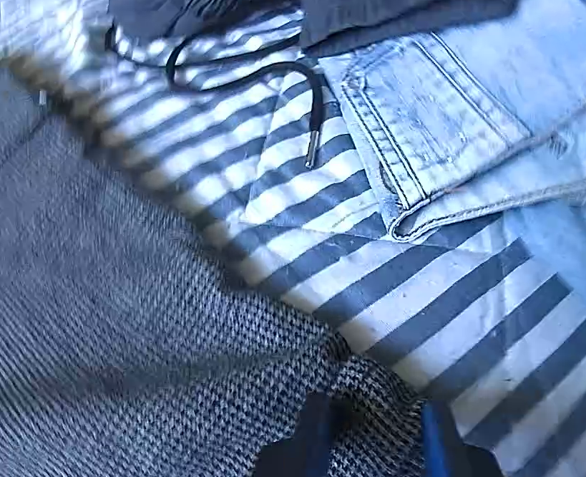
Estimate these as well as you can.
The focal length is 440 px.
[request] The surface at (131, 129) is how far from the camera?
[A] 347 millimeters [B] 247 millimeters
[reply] B
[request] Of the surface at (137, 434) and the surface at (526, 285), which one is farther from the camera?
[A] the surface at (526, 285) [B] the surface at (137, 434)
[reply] A
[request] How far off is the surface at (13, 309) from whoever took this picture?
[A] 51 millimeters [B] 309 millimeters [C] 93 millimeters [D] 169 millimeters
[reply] D
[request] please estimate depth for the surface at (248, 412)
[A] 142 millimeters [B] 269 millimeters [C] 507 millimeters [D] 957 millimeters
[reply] A
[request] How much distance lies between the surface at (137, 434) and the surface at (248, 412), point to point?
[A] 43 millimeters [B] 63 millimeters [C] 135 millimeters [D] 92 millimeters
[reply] A
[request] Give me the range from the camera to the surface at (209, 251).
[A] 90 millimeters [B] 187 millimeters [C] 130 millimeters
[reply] B
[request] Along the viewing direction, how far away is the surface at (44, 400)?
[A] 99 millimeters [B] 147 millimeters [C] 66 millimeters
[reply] B
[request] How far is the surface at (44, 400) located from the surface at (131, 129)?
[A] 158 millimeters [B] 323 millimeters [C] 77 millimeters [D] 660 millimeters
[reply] A
